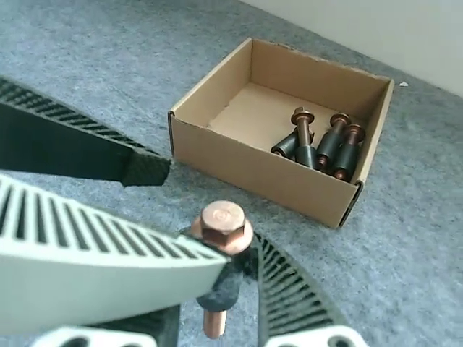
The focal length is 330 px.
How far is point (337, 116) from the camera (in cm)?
31.8
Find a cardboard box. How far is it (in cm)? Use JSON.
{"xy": [226, 124], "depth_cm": 32.3}
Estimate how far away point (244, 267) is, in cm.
11.1
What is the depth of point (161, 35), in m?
0.459
